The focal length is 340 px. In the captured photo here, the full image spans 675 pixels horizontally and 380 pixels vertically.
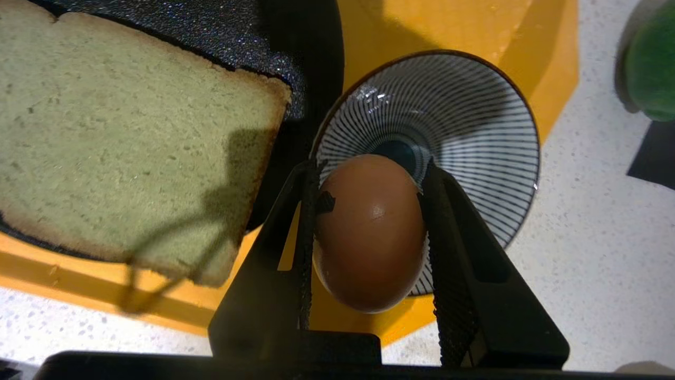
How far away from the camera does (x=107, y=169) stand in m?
0.15

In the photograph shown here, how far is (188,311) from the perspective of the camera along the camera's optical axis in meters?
0.21

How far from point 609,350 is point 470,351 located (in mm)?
363

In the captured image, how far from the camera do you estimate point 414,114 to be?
0.597ft

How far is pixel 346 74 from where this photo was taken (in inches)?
7.68

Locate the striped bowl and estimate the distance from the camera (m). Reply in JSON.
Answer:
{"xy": [474, 137], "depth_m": 0.178}

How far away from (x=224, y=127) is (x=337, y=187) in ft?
0.25

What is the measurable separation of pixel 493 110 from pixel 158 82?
156 millimetres

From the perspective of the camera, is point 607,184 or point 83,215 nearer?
point 83,215

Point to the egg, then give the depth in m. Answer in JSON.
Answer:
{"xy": [368, 231], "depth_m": 0.106}

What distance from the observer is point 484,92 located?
0.525 ft

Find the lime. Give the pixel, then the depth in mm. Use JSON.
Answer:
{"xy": [654, 73], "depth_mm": 210}

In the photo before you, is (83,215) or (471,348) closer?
(471,348)

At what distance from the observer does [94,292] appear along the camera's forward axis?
19.0cm

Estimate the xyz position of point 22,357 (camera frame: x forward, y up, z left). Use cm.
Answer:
(20.4, -10.1, 19.1)

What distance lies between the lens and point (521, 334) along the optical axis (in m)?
0.07

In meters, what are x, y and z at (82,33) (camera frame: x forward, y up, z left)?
(0.141, 0.065, 0.108)

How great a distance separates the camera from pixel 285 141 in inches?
6.83

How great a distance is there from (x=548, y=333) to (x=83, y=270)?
0.740 ft

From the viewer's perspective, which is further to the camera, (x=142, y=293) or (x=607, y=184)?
(x=607, y=184)
